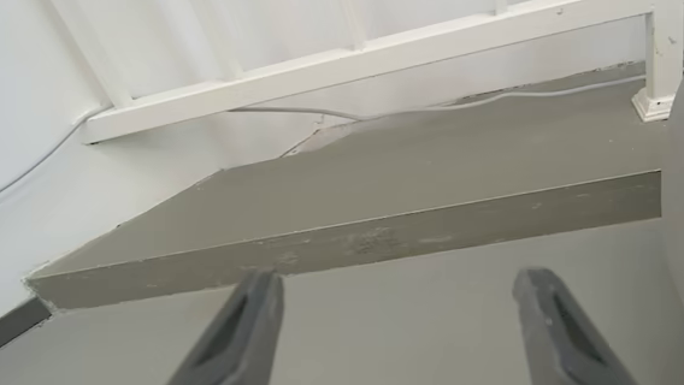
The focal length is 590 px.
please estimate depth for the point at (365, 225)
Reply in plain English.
I'd say 80.0 centimeters.
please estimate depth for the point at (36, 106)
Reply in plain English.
I'd say 90.2 centimeters.
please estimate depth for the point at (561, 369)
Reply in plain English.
I'd say 8.1 centimeters.
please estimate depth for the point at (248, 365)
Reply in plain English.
I'd say 8.4 centimeters.
